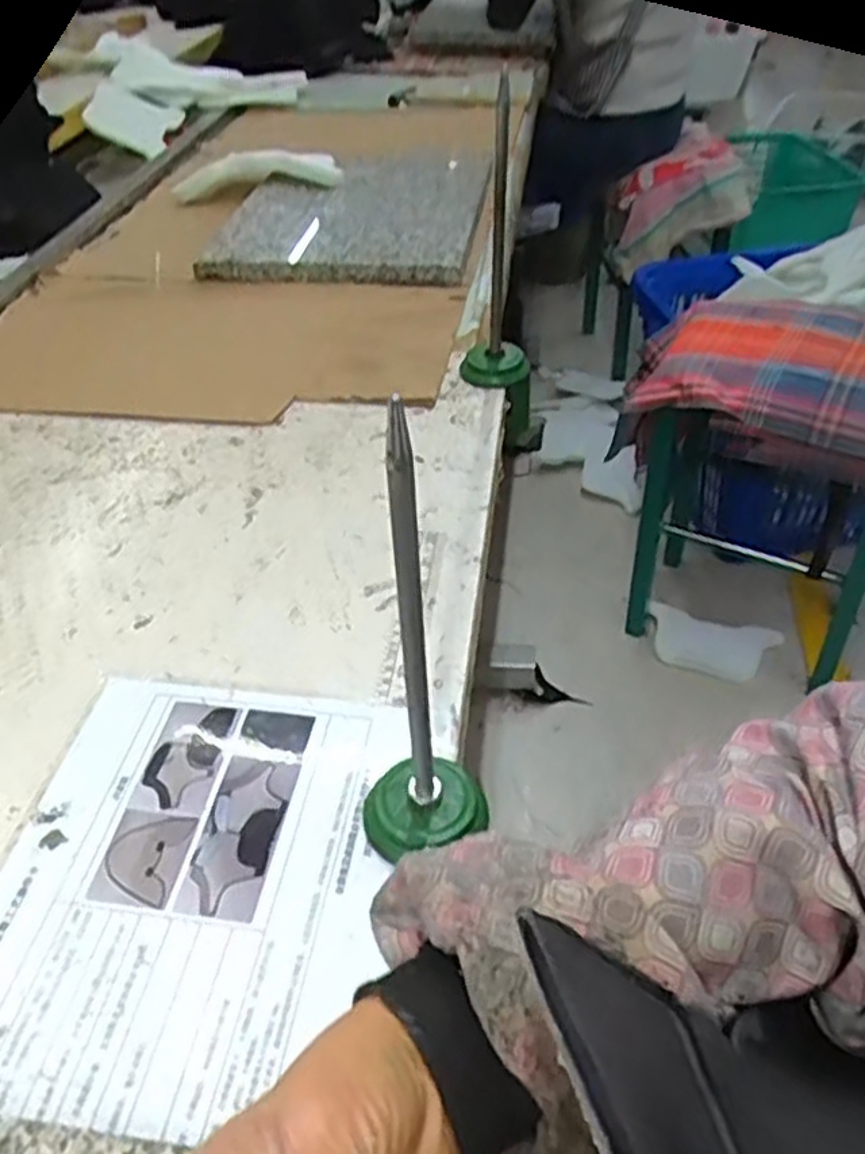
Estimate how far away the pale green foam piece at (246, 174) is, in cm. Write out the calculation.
Opposite edges: (171, 191), (343, 172)
Physical size ~ 22.9 cm
Size in pixels = sqrt((343 - 171)**2 + (191 - 172)**2) = 173 px
Focal length ~ 860 px
Depth = focal length * physical size / size in pixels = 860 * 22.9 / 173 = 113.8 cm
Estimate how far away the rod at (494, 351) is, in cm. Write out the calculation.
Opposite edges: (508, 72), (506, 445)
Physical size ~ 31.5 cm
Size in pixels = sqrt((508 - 506)**2 + (445 - 72)**2) = 373 px
Depth = focal length * physical size / size in pixels = 860 * 31.5 / 373 = 72.6 cm
